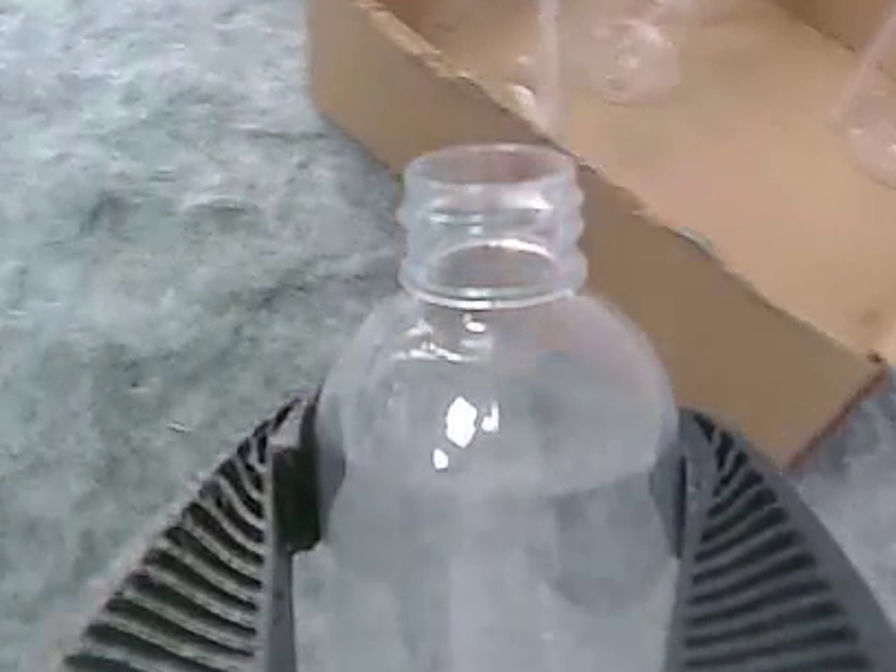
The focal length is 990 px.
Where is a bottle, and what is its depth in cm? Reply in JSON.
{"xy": [497, 418], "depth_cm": 11.0}
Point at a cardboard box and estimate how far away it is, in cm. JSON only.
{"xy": [756, 181], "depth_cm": 28.4}
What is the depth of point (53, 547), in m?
0.187
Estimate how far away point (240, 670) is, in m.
0.082
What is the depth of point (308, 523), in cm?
11.8
